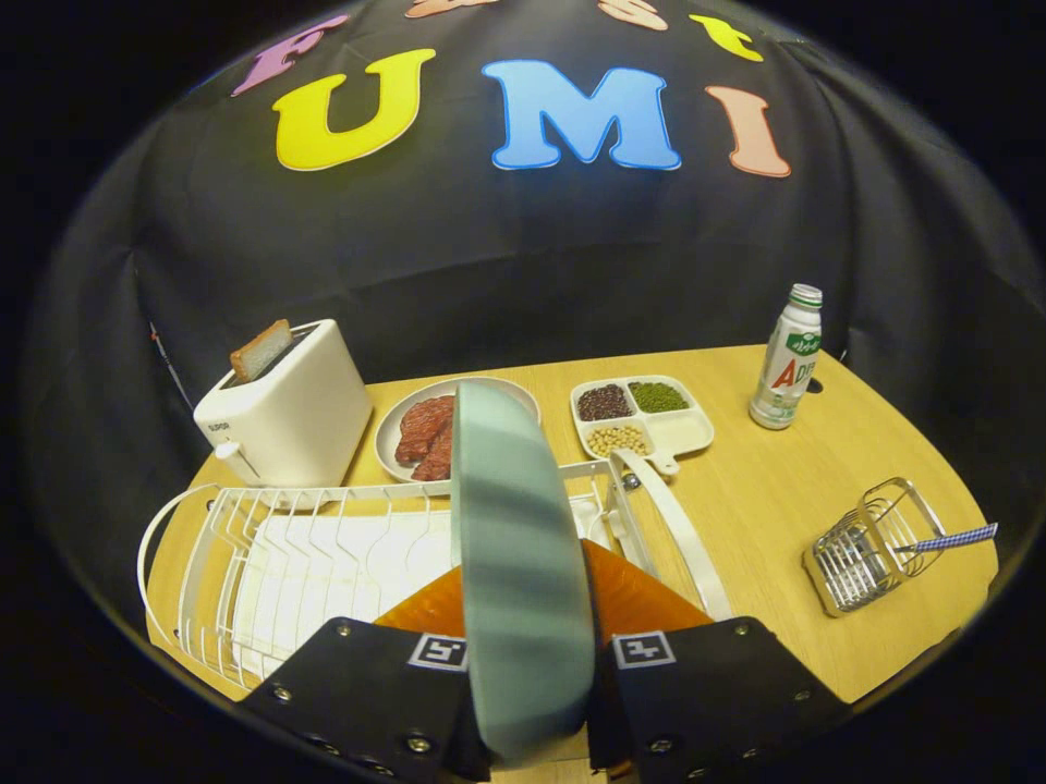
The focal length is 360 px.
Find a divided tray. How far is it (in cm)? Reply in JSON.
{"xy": [637, 419], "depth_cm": 39.7}
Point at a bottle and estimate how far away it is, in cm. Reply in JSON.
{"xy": [788, 360], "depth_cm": 32.3}
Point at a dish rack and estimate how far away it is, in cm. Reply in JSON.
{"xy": [278, 544], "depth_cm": 25.8}
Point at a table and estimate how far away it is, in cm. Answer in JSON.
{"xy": [779, 501], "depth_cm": 29.5}
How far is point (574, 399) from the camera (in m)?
0.45
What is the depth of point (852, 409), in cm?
38.9
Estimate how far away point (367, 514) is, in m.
0.31
